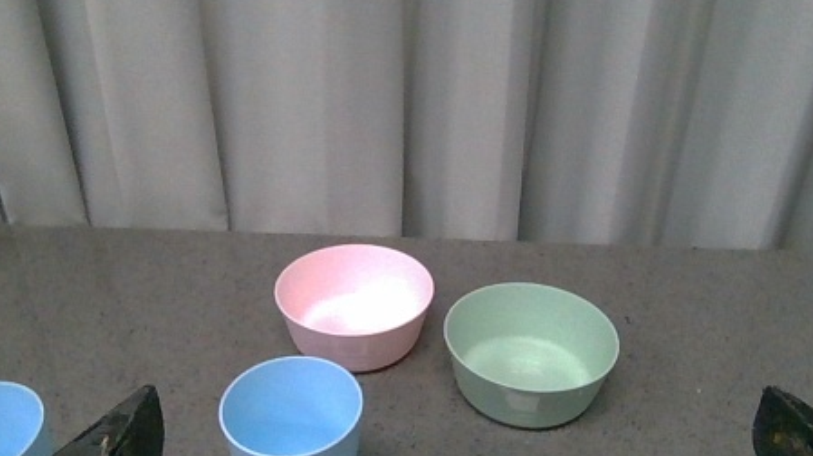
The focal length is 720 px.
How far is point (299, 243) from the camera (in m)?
0.691
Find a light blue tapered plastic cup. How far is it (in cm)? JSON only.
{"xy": [288, 411], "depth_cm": 42.9}
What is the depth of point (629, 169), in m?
0.668
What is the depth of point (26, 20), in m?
0.607
